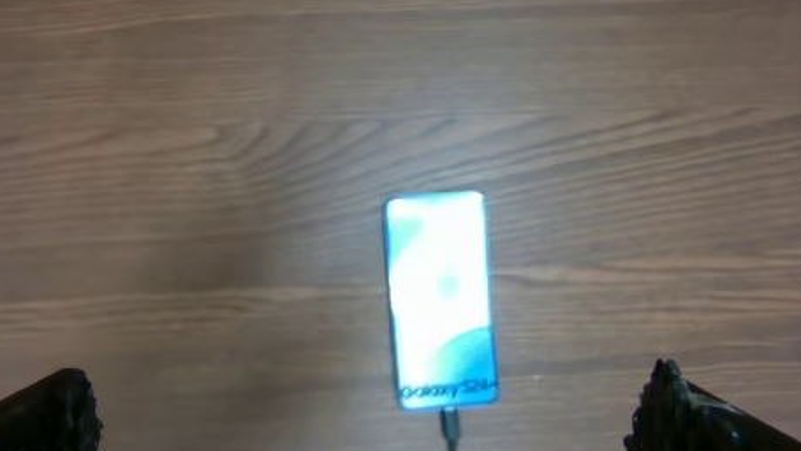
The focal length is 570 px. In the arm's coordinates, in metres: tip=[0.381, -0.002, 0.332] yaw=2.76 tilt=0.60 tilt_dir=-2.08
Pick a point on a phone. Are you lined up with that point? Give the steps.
Phone: pixel (435, 222)
Where the gripper would land if lowered straight down: (333, 307)
Gap right in the picture ≈ 0.076 m
Gap up in the picture ≈ 0.064 m
Picture right, in the arm's axes = (cos(yaw), sin(yaw)) = (cos(2.76), sin(2.76)) = (-0.928, 0.372)
Picture up, in the arm's axes = (-sin(yaw), cos(yaw)) = (-0.372, -0.928)
Move = gap right × picture right + gap up × picture up = 0.076 × (-0.928, 0.372) + 0.064 × (-0.372, -0.928) = (-0.094, -0.031) m
Goal = tip + move = (0.381, -0.002) + (-0.094, -0.031) = (0.287, -0.033) m
Length of the move = √((-0.094)² + (-0.031)²) = 0.099 m
Lined up (within 0.02 m)? 0.099 ≥ 0.02, so no
